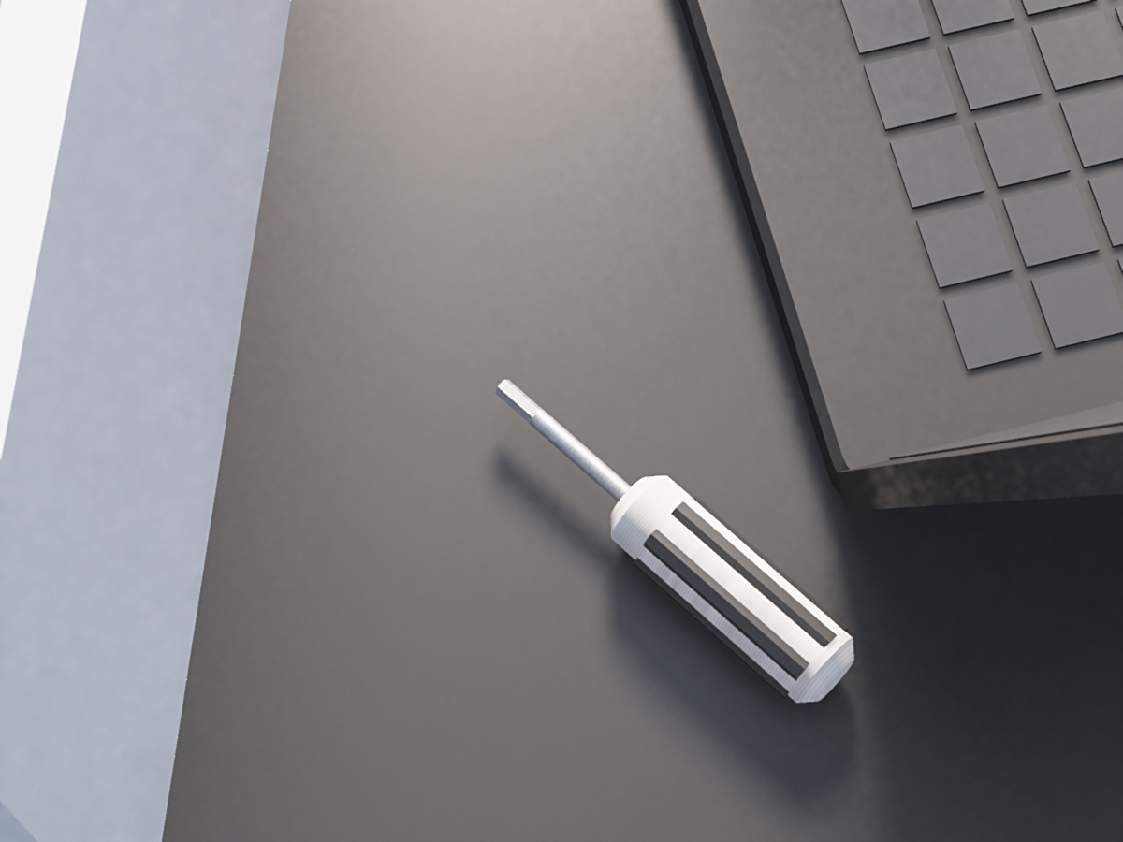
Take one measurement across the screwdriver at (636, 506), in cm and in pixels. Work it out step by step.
Physical size ~ 9.2 cm
Edges: (498, 385), (837, 681)
Size in the image = sqrt((837 - 498)**2 + (681 - 385)**2) = 450 px
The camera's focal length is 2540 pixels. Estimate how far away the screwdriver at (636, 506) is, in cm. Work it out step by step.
Distance = focal length * physical size / size in the image = 2540 * 9.2 / 450 = 51.9 cm
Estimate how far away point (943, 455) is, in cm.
43.7
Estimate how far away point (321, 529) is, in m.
0.521
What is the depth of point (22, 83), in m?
0.367
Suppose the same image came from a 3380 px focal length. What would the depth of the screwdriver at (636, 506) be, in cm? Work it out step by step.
Distance = focal length * physical size / size in the image = 3380 * 9.2 / 450 = 69.1 cm
